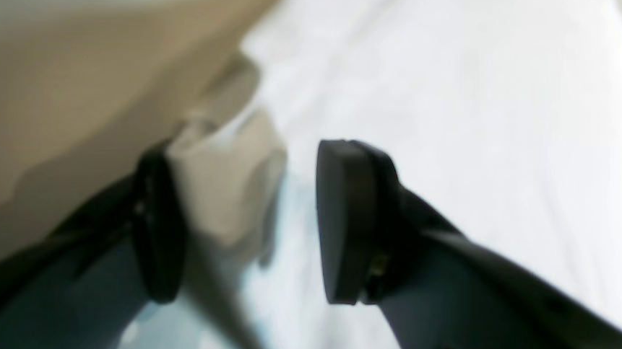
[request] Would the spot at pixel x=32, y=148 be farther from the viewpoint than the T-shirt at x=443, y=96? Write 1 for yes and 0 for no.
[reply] 0
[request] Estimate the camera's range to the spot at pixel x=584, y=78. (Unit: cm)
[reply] 32.4 centimeters
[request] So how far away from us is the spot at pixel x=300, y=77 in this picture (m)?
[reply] 0.151 meters
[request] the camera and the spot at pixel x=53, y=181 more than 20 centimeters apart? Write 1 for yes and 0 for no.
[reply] 0
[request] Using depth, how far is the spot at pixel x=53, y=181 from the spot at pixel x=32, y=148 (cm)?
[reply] 1.0 centimeters
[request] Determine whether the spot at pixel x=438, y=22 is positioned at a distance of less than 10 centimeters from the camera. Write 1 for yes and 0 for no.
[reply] 0
